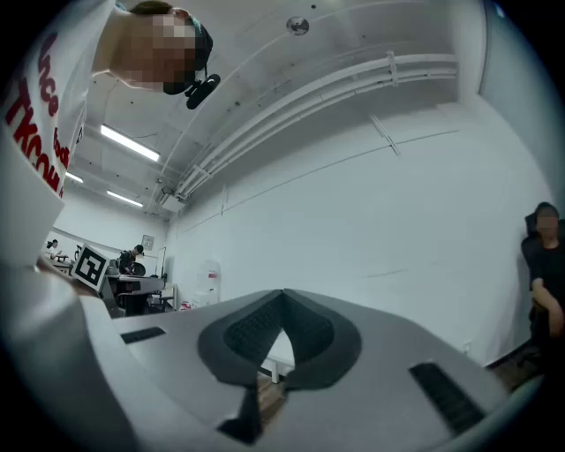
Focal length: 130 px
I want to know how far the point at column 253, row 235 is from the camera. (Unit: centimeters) 148.3
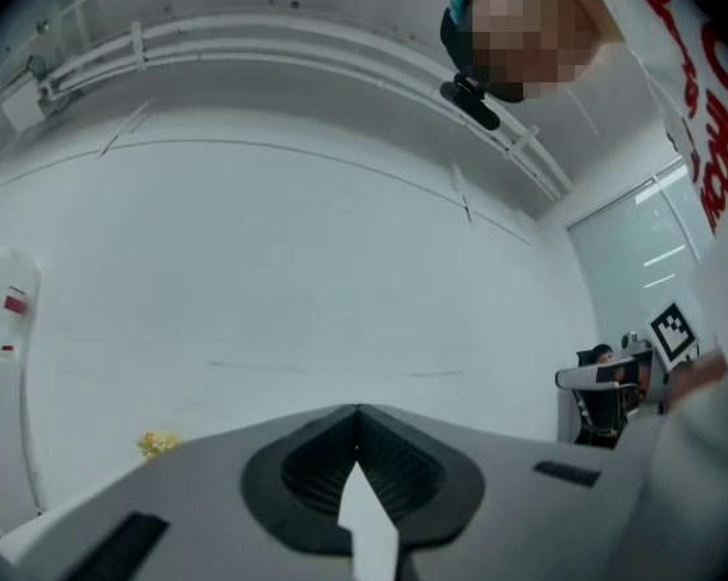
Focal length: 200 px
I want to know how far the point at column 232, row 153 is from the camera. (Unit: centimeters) 75.4
